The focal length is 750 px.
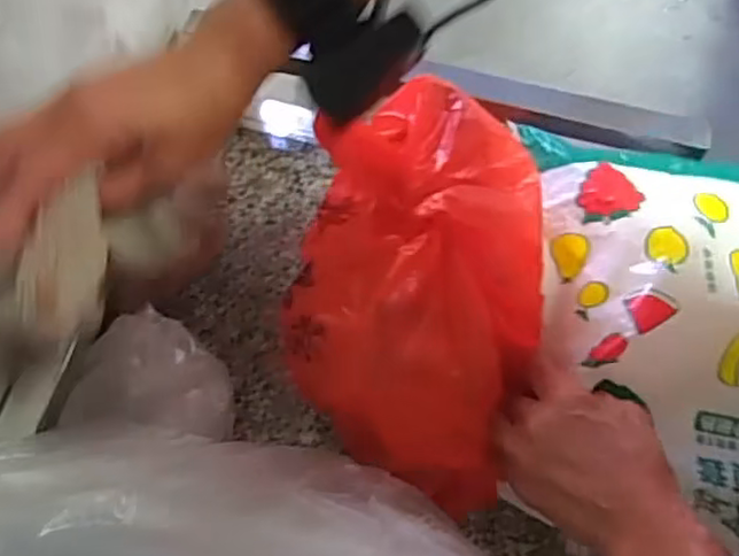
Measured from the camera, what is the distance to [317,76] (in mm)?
377

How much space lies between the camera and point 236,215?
25.17 inches

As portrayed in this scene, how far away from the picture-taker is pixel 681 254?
47.4 centimetres

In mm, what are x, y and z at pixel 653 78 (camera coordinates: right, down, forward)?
(601, -421, 1581)

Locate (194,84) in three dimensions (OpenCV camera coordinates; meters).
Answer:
(-0.085, -0.094, 0.365)

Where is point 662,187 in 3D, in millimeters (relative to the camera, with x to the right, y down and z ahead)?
(195, -60, 497)

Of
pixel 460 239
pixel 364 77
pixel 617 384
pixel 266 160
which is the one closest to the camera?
pixel 364 77

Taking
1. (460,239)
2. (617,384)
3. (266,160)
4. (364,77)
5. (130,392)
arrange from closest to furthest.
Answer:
(364,77) → (460,239) → (617,384) → (130,392) → (266,160)

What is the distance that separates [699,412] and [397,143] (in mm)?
261

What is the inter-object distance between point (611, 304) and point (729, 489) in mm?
138

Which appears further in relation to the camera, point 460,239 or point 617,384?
point 617,384

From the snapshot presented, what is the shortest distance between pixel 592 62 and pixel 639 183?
123.9 centimetres

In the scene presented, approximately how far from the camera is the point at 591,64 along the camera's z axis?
1.627 m

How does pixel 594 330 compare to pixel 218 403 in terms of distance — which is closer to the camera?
pixel 594 330

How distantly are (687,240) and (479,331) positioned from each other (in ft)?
0.514

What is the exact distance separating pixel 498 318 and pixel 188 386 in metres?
0.230

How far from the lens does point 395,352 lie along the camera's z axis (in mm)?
408

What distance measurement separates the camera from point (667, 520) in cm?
37.7

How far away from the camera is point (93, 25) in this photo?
49.6 centimetres

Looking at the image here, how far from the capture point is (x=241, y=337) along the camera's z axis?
1.964 ft

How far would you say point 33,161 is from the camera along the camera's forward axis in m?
0.354

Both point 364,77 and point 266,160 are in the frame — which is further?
point 266,160

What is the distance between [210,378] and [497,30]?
135.6 centimetres
